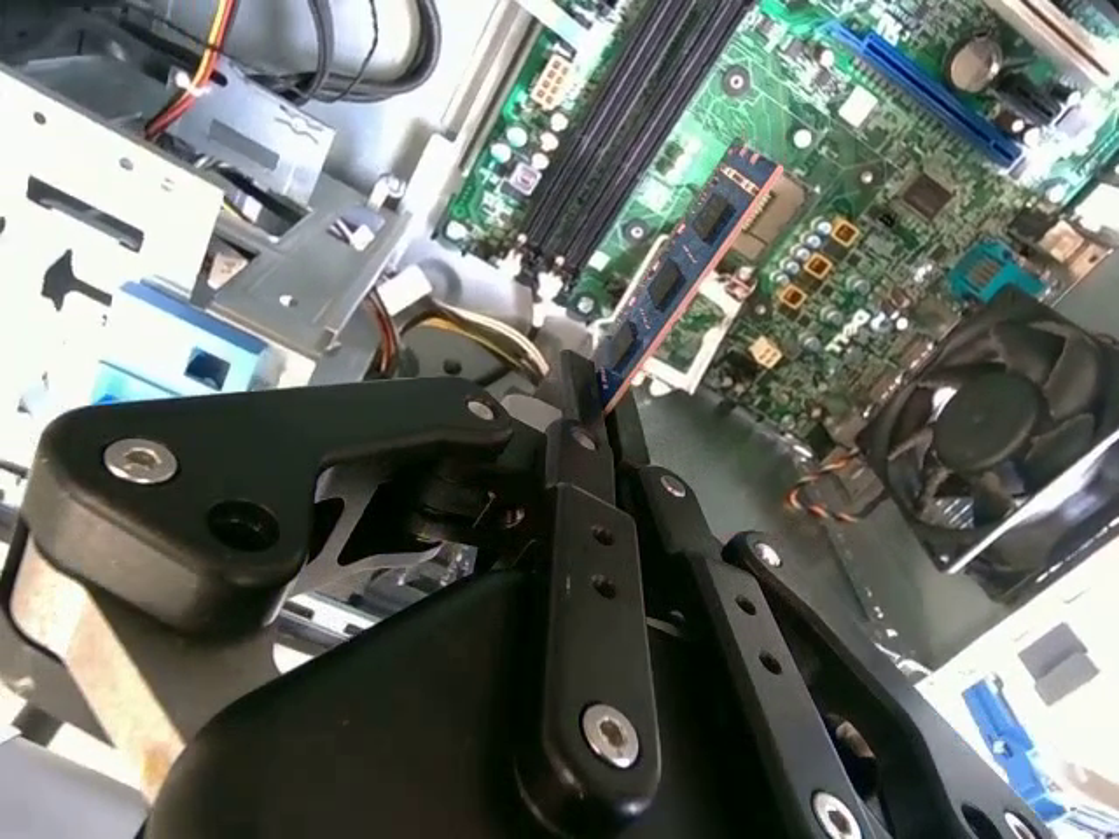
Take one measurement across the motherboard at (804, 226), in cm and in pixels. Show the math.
Actual span ≈ 29.0 cm
Endpoints: (443, 226), (1083, 226)
Span in the image = 1083 − 443 = 640 px
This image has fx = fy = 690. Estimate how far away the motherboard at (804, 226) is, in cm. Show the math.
Distance from the camera = focal length × actual span / span in the image = 690 × 29.0 / 640 = 31.3 cm
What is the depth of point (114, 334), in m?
0.186
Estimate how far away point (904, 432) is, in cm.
30.0
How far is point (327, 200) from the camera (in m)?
0.294
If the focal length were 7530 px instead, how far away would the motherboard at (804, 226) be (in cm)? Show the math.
Distance from the camera = focal length × actual span / span in the image = 7530 × 29.0 / 640 = 341.2 cm
